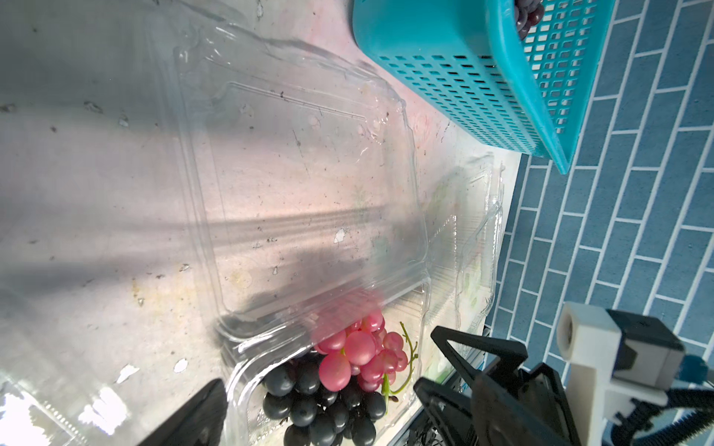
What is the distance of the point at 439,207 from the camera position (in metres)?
0.315

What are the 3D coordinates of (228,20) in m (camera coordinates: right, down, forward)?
(-0.058, -0.098, 0.120)

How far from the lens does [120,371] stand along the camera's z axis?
119 millimetres

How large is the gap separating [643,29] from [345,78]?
670 mm

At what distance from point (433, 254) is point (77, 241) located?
323mm

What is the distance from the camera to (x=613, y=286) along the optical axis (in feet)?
1.703

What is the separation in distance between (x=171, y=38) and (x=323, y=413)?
0.216 meters

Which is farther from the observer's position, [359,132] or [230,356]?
[359,132]

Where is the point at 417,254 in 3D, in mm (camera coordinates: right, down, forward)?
(83, 17, 302)

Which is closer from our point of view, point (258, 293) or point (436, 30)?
point (436, 30)

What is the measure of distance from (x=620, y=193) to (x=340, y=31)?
64.6 centimetres

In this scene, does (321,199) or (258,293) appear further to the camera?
(321,199)

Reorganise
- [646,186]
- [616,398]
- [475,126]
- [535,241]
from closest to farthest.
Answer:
[616,398]
[475,126]
[646,186]
[535,241]

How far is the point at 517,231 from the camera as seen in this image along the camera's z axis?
62.8 cm

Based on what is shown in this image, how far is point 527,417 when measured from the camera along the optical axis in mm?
68

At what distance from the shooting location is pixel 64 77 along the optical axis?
0.293 ft

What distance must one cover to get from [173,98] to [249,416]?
0.619ft

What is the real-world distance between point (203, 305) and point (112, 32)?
0.387 ft

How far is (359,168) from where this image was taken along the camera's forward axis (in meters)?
0.202

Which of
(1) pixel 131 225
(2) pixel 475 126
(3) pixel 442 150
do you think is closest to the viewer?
(1) pixel 131 225

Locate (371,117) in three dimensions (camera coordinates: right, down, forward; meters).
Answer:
(0.018, -0.091, 0.200)

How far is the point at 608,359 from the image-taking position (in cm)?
14.2

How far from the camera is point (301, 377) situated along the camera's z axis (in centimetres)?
16.5
